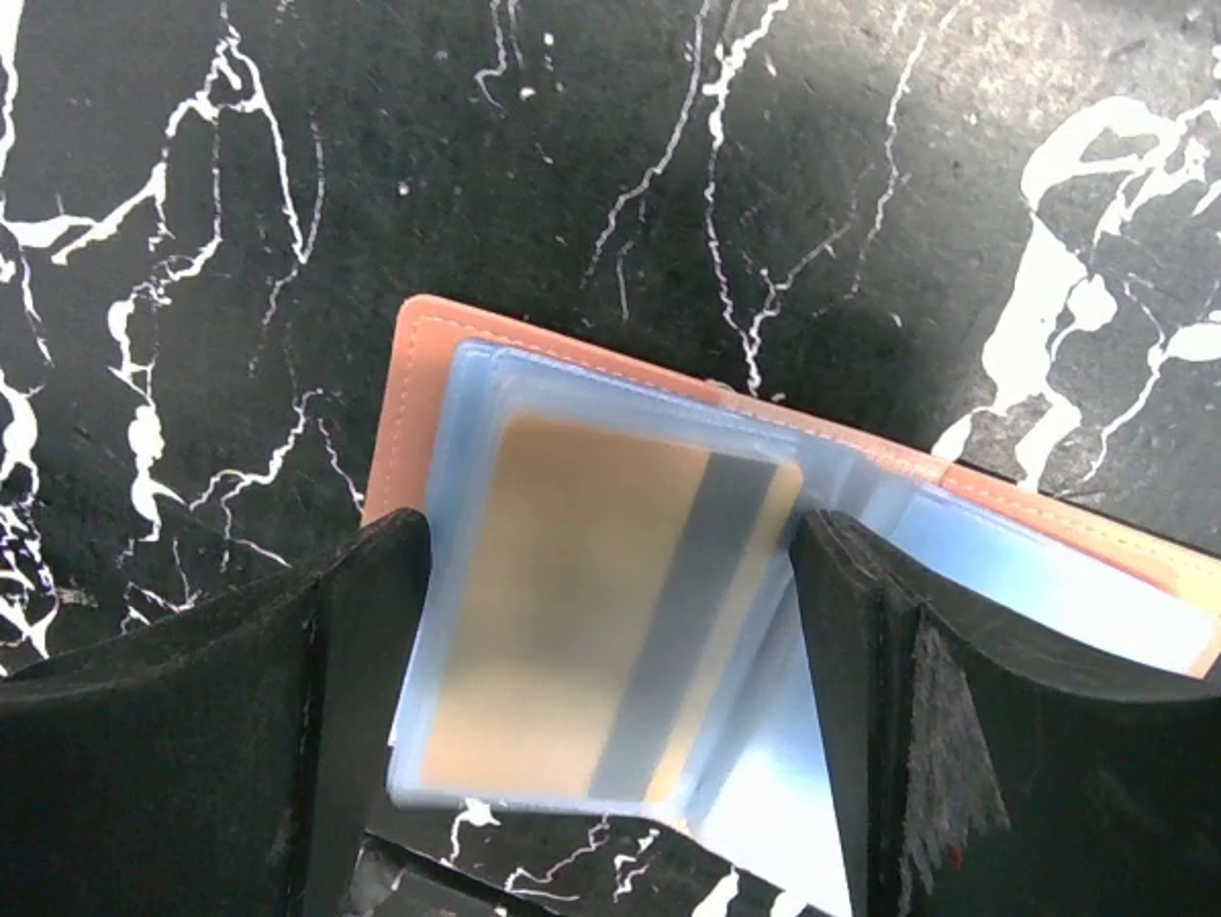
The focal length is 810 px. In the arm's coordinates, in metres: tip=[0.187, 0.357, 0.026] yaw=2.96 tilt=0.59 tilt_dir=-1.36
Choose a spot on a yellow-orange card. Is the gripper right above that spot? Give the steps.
Yellow-orange card: at (593, 632)
Where the gripper would land: (611, 525)
Error right in the picture ≈ -0.003 m
Error up in the picture ≈ -0.023 m
Picture right, in the arm's axes = (cos(yaw), sin(yaw)) = (cos(2.96), sin(2.96)) = (-0.984, 0.181)
Picture up, in the arm's axes = (-sin(yaw), cos(yaw)) = (-0.181, -0.984)
Move = error right × picture right + error up × picture up = -0.003 × (-0.984, 0.181) + (-0.023) × (-0.181, -0.984) = (0.007, 0.022) m
Goal = tip + move = (0.187, 0.357) + (0.007, 0.022) = (0.194, 0.379) m
Distance to move = √(0.007² + 0.022²) = 0.023 m
Lined up (within 0.02 m)? 0.023 ≥ 0.02, so no
